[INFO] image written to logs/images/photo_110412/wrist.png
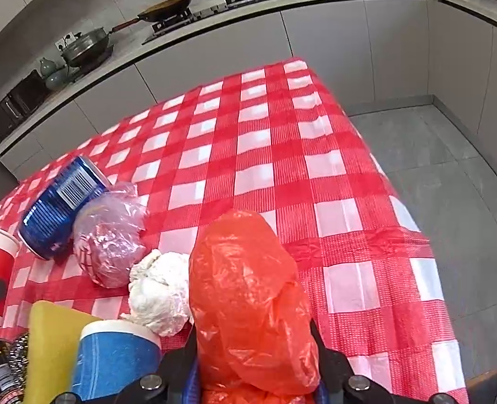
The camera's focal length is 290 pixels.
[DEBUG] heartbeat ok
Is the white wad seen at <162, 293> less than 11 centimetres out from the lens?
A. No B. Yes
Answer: A.
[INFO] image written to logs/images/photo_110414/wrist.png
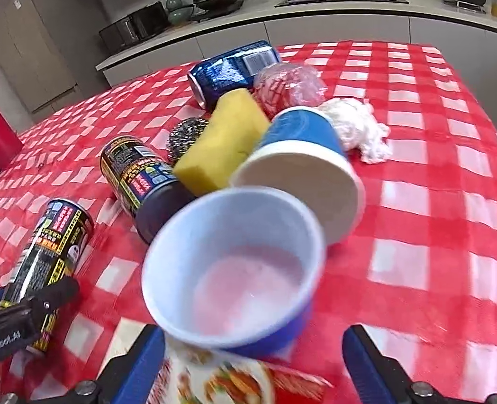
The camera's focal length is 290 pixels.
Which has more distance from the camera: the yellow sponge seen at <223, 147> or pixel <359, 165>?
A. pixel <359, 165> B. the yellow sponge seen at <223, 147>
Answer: A.
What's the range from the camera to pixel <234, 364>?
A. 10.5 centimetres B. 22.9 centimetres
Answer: A.
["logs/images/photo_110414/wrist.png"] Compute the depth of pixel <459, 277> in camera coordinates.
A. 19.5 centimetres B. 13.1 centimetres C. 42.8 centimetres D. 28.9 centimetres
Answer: B.
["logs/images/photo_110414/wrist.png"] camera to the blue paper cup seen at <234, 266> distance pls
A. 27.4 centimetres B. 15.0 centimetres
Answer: B.
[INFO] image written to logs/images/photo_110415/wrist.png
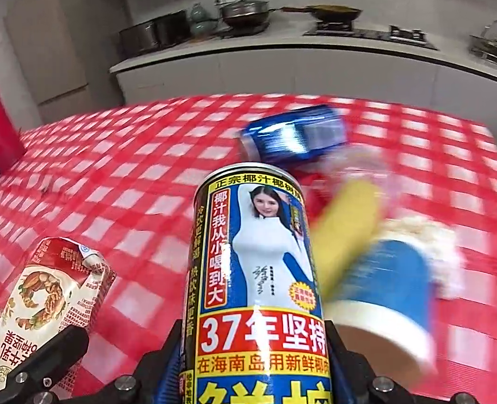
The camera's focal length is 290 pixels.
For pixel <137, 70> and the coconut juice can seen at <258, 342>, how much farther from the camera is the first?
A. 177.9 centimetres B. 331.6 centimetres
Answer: A.
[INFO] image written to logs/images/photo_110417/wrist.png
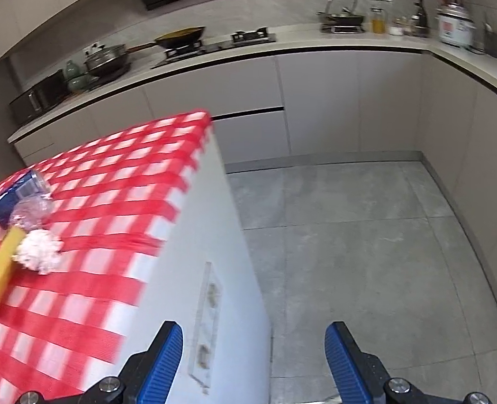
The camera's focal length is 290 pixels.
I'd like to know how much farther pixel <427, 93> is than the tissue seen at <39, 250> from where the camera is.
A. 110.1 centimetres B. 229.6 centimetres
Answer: A.
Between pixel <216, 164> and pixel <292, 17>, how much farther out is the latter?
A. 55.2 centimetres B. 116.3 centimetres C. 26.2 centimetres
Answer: B.
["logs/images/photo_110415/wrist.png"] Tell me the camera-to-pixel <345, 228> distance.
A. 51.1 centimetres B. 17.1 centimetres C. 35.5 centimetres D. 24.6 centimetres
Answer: B.
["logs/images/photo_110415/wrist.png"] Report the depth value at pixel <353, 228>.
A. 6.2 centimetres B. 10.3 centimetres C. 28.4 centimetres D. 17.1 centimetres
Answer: D.
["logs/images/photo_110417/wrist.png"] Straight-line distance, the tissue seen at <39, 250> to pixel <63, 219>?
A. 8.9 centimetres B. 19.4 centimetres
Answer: A.
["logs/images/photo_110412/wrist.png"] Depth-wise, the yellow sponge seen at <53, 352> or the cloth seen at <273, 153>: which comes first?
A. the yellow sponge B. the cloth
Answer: A.
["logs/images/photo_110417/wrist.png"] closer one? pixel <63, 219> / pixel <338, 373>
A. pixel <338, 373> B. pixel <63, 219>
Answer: A.
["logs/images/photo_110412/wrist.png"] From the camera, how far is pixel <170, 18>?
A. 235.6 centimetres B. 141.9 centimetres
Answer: B.
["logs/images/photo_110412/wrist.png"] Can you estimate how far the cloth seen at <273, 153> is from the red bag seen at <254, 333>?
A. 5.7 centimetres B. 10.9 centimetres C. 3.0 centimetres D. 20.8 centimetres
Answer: D.
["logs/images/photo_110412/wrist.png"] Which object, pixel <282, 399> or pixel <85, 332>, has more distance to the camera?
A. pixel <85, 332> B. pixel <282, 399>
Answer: A.
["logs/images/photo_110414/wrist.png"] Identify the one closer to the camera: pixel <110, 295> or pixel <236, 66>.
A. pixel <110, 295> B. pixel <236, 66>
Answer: A.
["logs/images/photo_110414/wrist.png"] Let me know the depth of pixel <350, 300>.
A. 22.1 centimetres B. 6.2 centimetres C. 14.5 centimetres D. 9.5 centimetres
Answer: C.
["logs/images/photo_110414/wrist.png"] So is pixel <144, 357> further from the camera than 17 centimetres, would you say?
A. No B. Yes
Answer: A.
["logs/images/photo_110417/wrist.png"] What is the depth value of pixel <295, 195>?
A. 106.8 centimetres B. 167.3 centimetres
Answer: B.
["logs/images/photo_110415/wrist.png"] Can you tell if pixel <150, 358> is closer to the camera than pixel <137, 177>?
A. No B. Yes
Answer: B.
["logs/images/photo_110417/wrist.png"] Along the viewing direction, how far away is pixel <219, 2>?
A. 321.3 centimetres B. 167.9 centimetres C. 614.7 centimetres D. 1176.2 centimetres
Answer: B.
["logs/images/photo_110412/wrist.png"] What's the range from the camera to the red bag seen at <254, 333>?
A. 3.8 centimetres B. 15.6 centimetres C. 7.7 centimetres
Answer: C.
